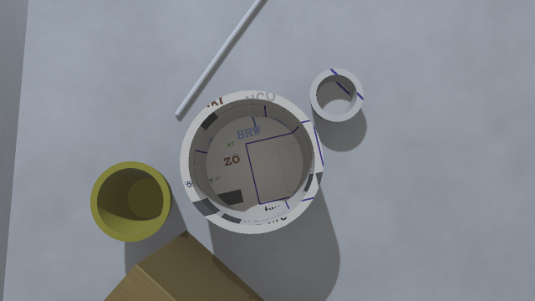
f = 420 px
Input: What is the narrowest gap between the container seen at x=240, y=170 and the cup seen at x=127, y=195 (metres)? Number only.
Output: 0.012
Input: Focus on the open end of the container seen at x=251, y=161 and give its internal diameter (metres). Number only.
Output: 0.069
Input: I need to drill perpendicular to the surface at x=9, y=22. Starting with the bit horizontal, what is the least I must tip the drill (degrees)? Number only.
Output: 90
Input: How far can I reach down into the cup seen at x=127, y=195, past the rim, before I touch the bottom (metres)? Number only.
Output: 0.034
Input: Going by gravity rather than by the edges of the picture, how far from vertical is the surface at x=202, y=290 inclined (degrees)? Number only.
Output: 0
